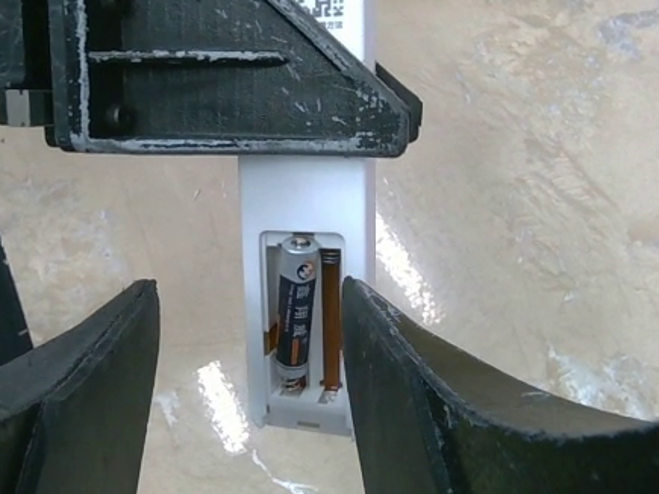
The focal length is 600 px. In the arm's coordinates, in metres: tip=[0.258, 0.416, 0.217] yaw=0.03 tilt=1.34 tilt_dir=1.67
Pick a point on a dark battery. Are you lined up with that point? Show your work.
Dark battery: pixel (299, 249)
Where the gripper would land if lowered straight down: (269, 316)
Error right in the picture ≈ 0.011 m
Error up in the picture ≈ 0.014 m
Picture right, in the arm's axes = (cos(yaw), sin(yaw)) = (cos(0.03), sin(0.03)) = (1.000, 0.030)
Picture up, in the arm's axes = (-sin(yaw), cos(yaw)) = (-0.030, 1.000)
Move = error right × picture right + error up × picture up = 0.011 × (1.000, 0.030) + 0.014 × (-0.030, 1.000) = (0.011, 0.014) m
Target = tip + move = (0.258, 0.416) + (0.011, 0.014) = (0.269, 0.430) m
Length of the move = √(0.011² + 0.014²) = 0.018 m
Lined up (within 0.02 m)? 0.018 < 0.02, so yes
